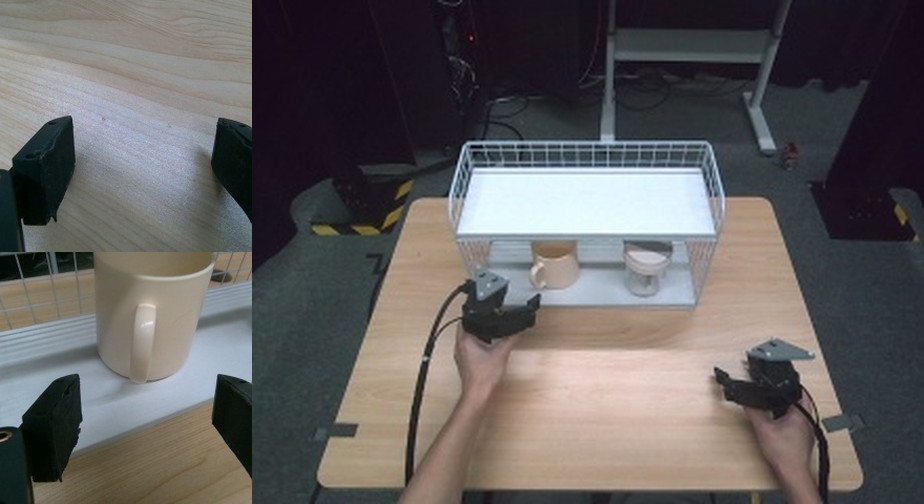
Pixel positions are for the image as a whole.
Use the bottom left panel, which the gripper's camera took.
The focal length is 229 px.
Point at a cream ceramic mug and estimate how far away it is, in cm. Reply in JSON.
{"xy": [146, 310], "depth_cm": 13.9}
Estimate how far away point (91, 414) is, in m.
0.175
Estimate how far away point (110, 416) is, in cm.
17.5
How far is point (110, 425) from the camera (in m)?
0.170
